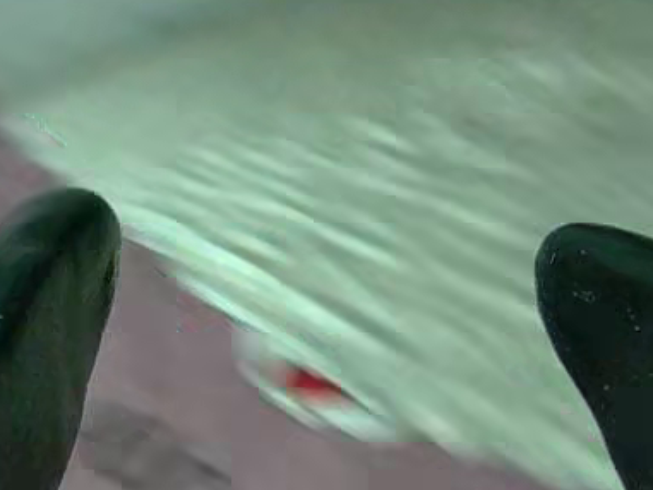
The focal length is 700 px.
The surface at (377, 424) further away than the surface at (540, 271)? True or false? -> True.
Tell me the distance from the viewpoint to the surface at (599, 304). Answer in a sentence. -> From the lens, the surface at (599, 304) is about 8.9 cm away.
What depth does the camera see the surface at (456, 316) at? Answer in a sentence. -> The depth at the surface at (456, 316) is 39.7 cm.
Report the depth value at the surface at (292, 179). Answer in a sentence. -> The surface at (292, 179) lies at roughly 59.8 cm from the camera.
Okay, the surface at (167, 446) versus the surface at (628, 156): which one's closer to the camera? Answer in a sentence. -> Of the surface at (167, 446) and the surface at (628, 156), the lower depth value goes to the surface at (167, 446).
